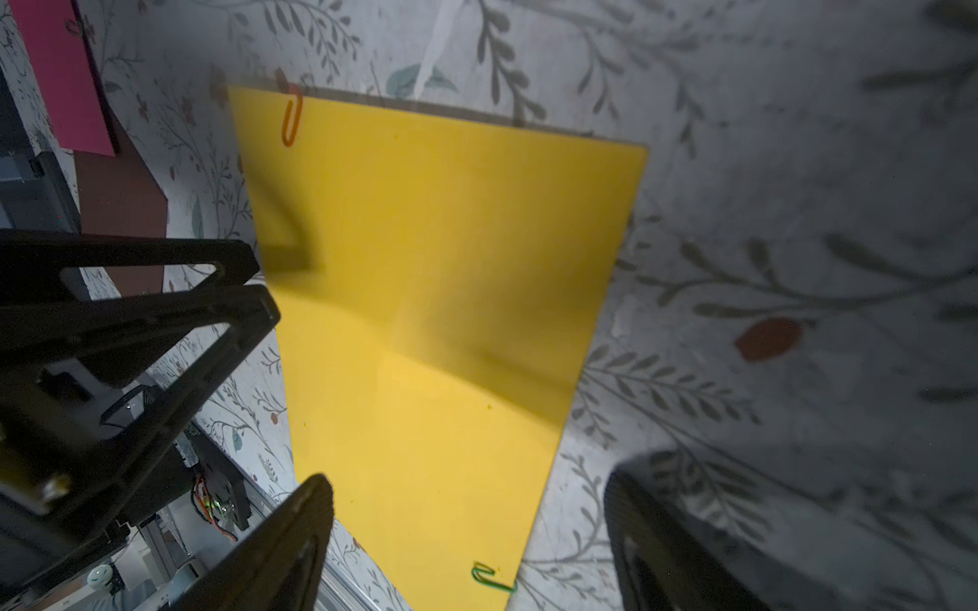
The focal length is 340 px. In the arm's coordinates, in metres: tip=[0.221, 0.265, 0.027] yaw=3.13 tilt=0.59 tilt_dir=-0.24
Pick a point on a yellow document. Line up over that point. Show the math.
Yellow document: pixel (439, 232)
Spot straight below the gripper: (510, 449)
Gap right in the image ≈ -0.025 m
Gap up in the image ≈ 0.063 m
Image right, in the arm's axes = (cos(yaw), sin(yaw)) = (cos(3.13), sin(3.13)) = (-1.000, 0.012)
Image up, in the arm's axes = (-sin(yaw), cos(yaw)) = (-0.012, -1.000)
Move = gap right * image right + gap up * image up = -0.025 * (-1.000, 0.012) + 0.063 * (-0.012, -1.000) = (0.024, -0.063) m
New position = tip + move = (0.221, 0.265) + (0.024, -0.063) = (0.245, 0.202) m
Length of the move = sqrt(0.024^2 + (-0.063)^2) = 0.067 m
Lined up before moving (within 0.02 m)? 0.067 >= 0.02, so no
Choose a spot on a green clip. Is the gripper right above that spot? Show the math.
Green clip: pixel (484, 571)
Spot straight below the gripper: (510, 449)
Gap right in the image ≈ -0.010 m
Gap up in the image ≈ -0.064 m
Image right, in the arm's axes = (cos(yaw), sin(yaw)) = (cos(3.13), sin(3.13)) = (-1.000, 0.012)
Image up, in the arm's axes = (-sin(yaw), cos(yaw)) = (-0.012, -1.000)
Move = gap right * image right + gap up * image up = -0.010 * (-1.000, 0.012) + (-0.064) * (-0.012, -1.000) = (0.011, 0.064) m
New position = tip + move = (0.221, 0.265) + (0.011, 0.064) = (0.232, 0.329) m
Length of the move = sqrt(0.011^2 + 0.064^2) = 0.065 m
Lined up (within 0.02 m)? 0.065 >= 0.02, so no
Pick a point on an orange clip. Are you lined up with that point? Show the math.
Orange clip: pixel (293, 87)
Spot straight below the gripper: (510, 449)
Gap right in the image ≈ -0.087 m
Gap up in the image ≈ 0.104 m
Image right, in the arm's axes = (cos(yaw), sin(yaw)) = (cos(3.13), sin(3.13)) = (-1.000, 0.012)
Image up, in the arm's axes = (-sin(yaw), cos(yaw)) = (-0.012, -1.000)
Move = gap right * image right + gap up * image up = -0.087 * (-1.000, 0.012) + 0.104 * (-0.012, -1.000) = (0.086, -0.105) m
New position = tip + move = (0.221, 0.265) + (0.086, -0.105) = (0.307, 0.160) m
Length of the move = sqrt(0.086^2 + (-0.105)^2) = 0.136 m
Lined up (within 0.02 m)? 0.136 >= 0.02, so no
